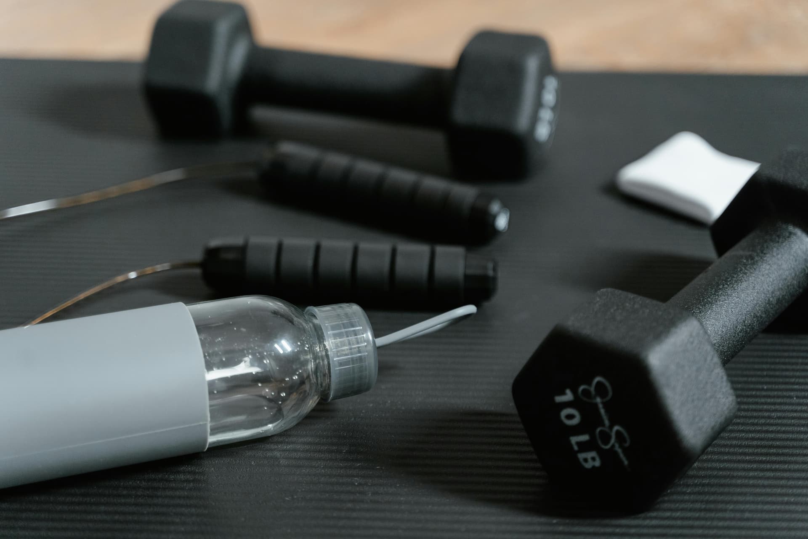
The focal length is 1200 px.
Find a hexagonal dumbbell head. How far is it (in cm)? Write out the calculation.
Pixel: (623, 399)
Endpoints: (550, 478), (694, 318)
Apparent span = √((694 - 550)² + (478 - 318)²) = 215 px
Real span ≈ 8.5 cm
Distance from the camera = focal length · real span / apparent span = 1200 · 8.5 / 215 = 47.4 cm
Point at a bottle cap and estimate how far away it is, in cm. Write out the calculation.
Pixel: (347, 348)
Endpoints: (338, 303), (357, 394)
Apparent span = √((357 - 338)² + (394 - 303)²) = 93 px
Real span ≈ 4.1 cm
Distance from the camera = focal length · real span / apparent span = 1200 · 4.1 / 93 = 52.9 cm
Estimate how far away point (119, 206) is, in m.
0.667
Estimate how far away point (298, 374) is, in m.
0.518
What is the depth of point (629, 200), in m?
0.680
